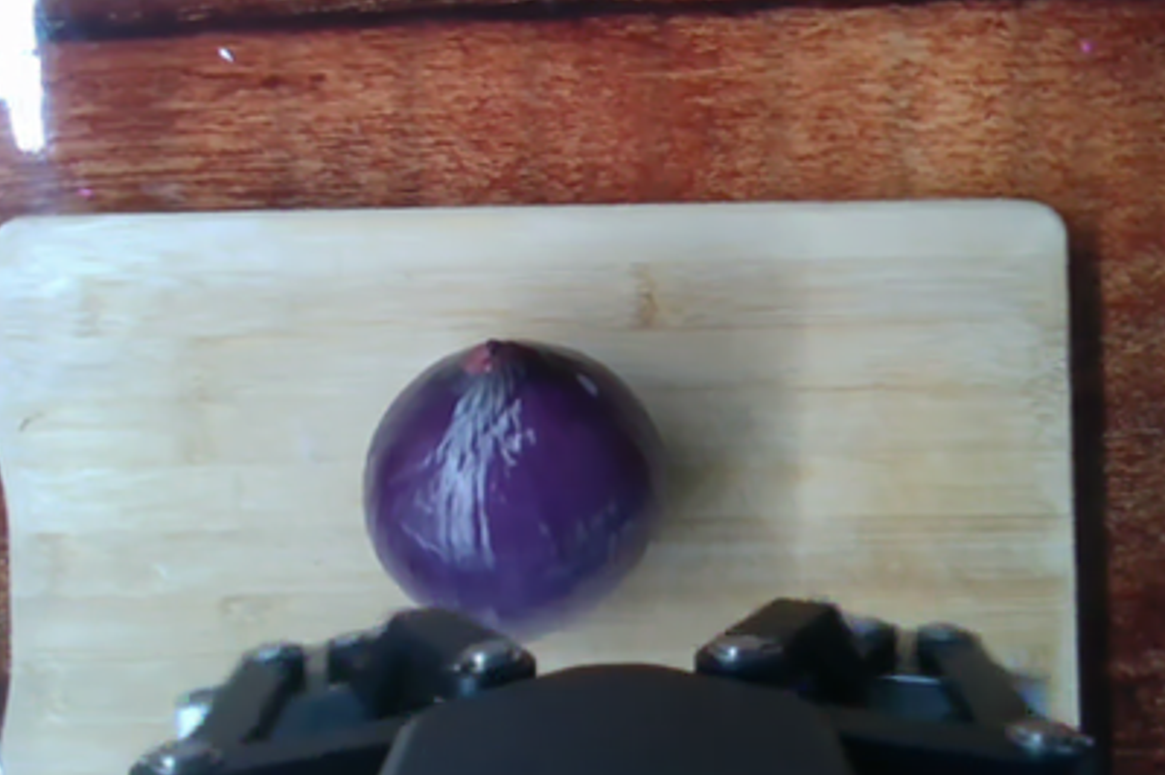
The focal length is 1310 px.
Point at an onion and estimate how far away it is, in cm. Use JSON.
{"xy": [511, 458], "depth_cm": 34.1}
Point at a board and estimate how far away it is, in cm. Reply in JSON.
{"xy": [828, 339], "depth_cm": 41.0}
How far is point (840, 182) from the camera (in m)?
0.43
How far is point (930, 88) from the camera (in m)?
0.43
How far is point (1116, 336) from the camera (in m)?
0.43
